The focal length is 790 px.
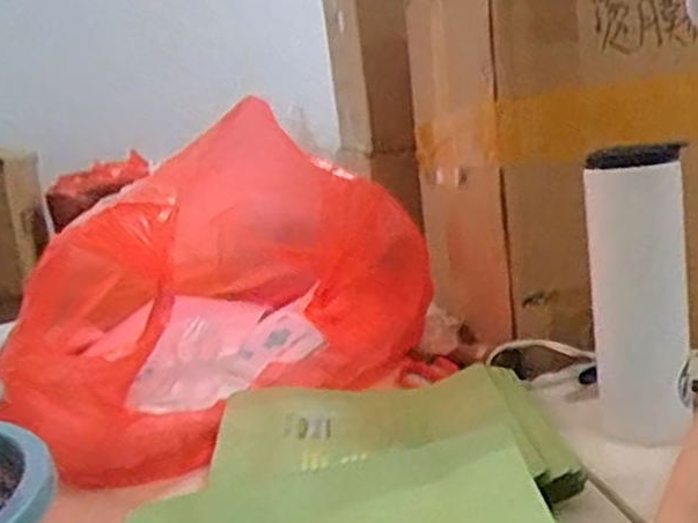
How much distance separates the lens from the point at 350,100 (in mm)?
1213

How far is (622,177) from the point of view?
55.7cm

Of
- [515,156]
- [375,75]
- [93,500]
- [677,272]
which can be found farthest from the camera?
[375,75]

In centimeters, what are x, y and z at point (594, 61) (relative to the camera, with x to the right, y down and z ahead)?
(21.2, -17.3, 67.6)

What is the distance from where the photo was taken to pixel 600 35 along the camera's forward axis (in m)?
0.670

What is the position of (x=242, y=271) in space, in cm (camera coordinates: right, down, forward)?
(-13.2, 1.2, 99.9)

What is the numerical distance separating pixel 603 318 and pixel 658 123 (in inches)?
8.42

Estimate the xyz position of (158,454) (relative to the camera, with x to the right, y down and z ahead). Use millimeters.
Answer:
(-155, 157, 658)

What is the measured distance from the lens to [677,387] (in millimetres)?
570

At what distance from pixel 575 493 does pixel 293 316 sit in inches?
16.84

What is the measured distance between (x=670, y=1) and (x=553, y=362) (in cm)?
33.8

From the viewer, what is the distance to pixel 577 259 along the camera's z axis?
0.720 meters

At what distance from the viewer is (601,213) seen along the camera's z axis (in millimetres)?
576

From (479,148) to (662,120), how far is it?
0.177 m

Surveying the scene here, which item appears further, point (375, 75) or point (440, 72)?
point (375, 75)

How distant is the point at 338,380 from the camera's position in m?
0.779

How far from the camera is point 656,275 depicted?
565mm

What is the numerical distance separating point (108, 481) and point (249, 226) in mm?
393

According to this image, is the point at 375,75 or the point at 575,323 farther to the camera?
the point at 375,75

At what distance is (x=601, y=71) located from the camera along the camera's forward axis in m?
0.678

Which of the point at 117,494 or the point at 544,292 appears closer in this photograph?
the point at 117,494

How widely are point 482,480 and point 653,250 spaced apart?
0.229 meters

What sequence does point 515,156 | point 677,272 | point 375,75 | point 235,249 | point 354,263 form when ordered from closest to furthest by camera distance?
point 677,272 < point 515,156 < point 354,263 < point 235,249 < point 375,75
